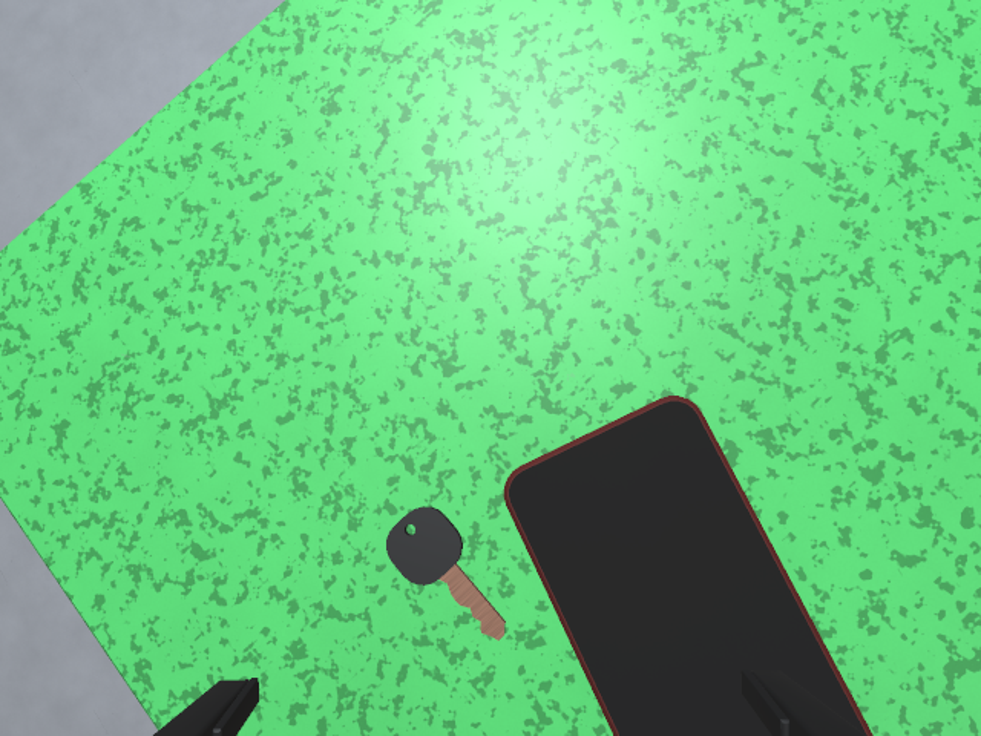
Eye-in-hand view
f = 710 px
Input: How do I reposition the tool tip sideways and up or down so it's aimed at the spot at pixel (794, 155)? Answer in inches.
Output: right 4.2; up 5.6
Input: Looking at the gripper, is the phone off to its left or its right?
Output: right
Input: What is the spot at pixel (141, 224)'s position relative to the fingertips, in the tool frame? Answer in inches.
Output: left 5.6; up 4.8; forward 5.3
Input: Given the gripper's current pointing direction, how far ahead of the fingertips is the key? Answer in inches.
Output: 3.8
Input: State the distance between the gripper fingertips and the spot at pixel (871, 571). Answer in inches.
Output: 5.9
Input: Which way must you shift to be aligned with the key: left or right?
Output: left
